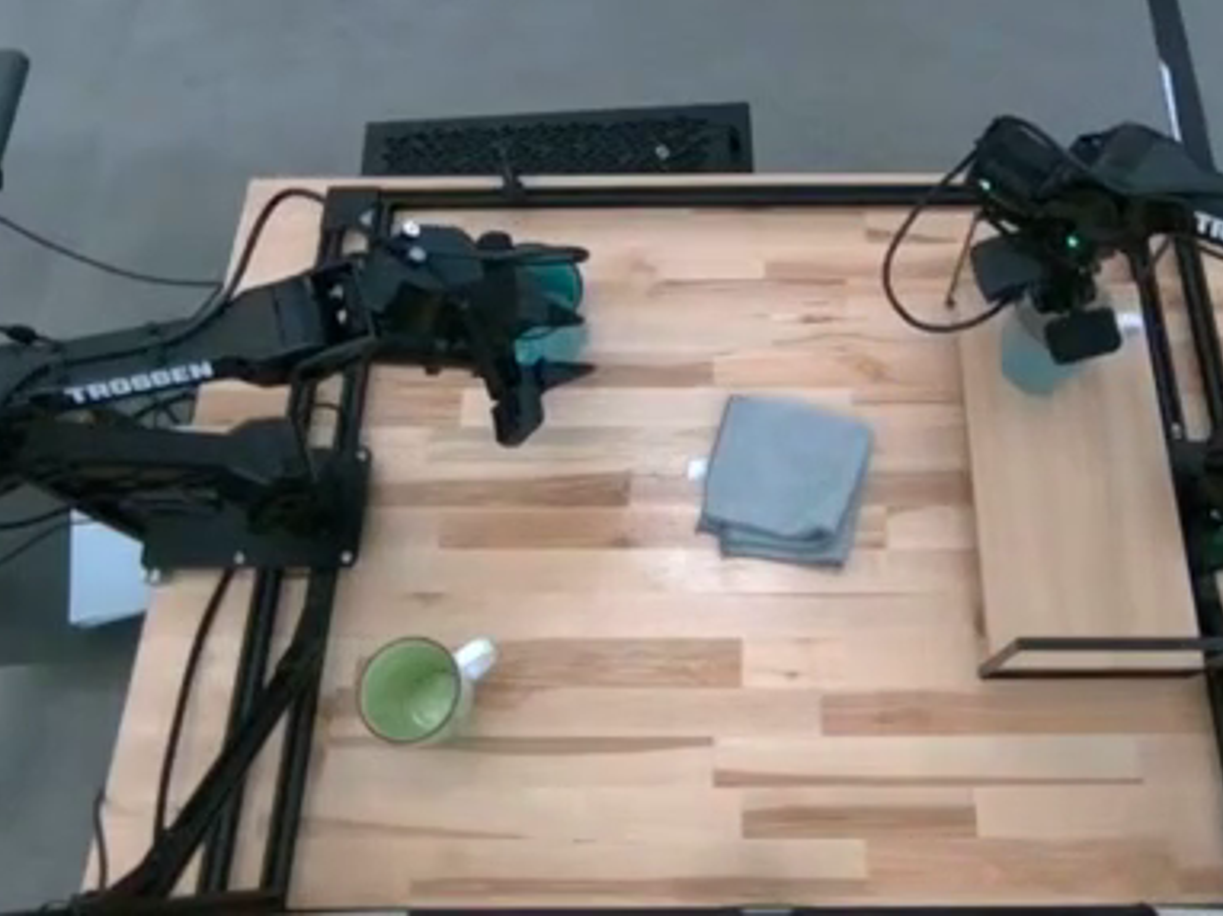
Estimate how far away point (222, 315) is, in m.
0.736
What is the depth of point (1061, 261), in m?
0.866
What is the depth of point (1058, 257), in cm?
86.5
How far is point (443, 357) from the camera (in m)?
0.823
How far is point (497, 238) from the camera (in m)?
0.886
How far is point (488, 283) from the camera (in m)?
0.822
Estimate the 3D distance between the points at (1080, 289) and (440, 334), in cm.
55.9
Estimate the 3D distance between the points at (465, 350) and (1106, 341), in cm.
54.7
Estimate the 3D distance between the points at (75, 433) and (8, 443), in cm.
8.4
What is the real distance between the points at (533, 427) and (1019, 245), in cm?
44.5
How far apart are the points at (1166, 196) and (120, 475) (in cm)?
82.8
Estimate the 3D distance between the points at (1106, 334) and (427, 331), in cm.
57.5
